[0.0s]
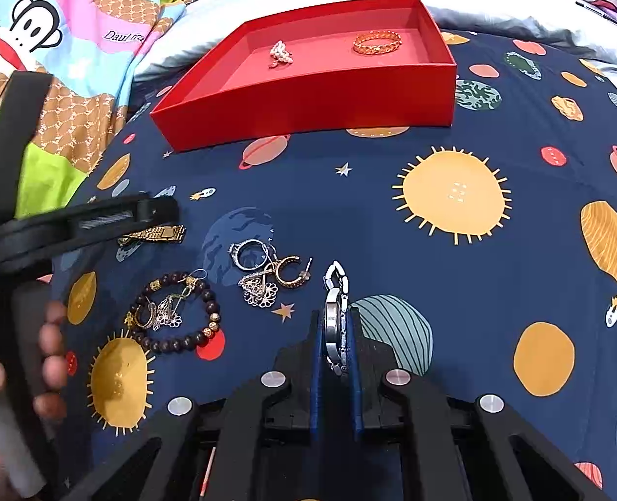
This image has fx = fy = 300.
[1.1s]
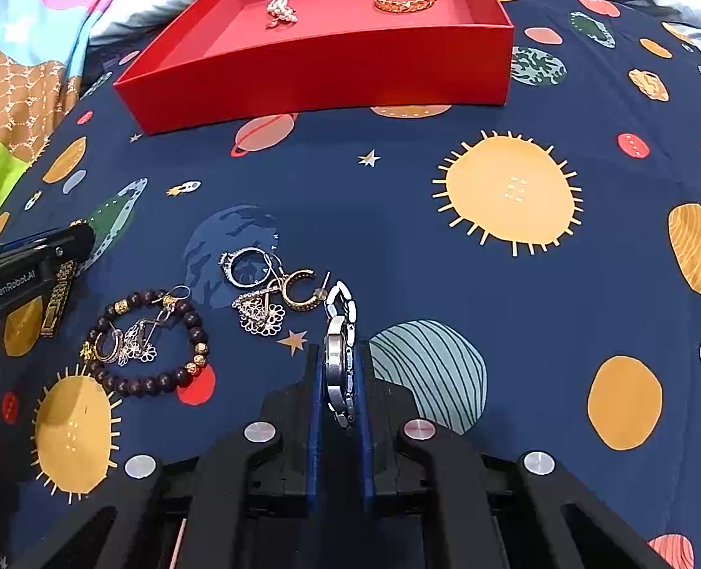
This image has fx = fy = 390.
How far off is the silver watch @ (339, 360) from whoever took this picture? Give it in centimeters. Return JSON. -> {"value_cm": 11.1}
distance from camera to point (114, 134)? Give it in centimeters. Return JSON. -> {"value_cm": 25.2}
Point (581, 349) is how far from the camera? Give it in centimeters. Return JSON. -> {"value_cm": 12.5}
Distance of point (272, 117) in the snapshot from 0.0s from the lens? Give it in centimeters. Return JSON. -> {"value_cm": 20.8}
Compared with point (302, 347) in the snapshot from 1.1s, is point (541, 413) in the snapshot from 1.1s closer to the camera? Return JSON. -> {"value": true}
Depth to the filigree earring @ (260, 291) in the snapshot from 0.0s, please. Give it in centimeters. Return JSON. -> {"value_cm": 15.9}
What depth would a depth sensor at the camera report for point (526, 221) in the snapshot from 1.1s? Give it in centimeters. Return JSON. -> {"value_cm": 15.3}
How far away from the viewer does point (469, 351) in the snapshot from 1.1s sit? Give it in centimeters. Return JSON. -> {"value_cm": 13.3}
